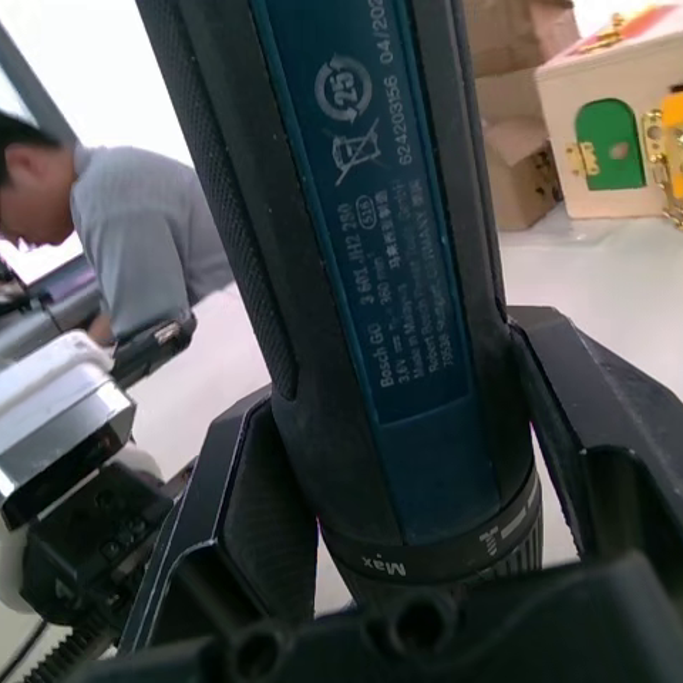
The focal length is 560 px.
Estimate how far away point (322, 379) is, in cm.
6.7
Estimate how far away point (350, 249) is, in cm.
6.1
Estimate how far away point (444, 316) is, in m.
0.065
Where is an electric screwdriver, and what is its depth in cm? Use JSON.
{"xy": [329, 120], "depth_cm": 5.7}
